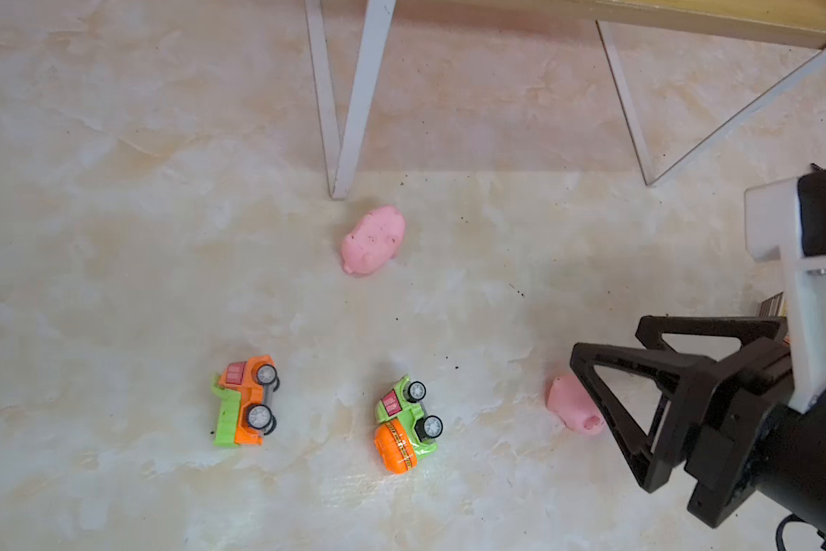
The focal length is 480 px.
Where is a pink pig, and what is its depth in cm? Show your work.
Pixel: (373, 241)
Edge pixels: (342, 265), (402, 217)
Apparent size = sqrt((402 - 342)^2 + (265 - 217)^2) = 77 px
True size: about 5.0 cm
Distance = focal length * true size / apparent size = 480 * 5.0 / 77 = 31.2 cm
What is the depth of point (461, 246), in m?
0.36
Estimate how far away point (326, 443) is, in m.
0.29
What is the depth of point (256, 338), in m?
0.30
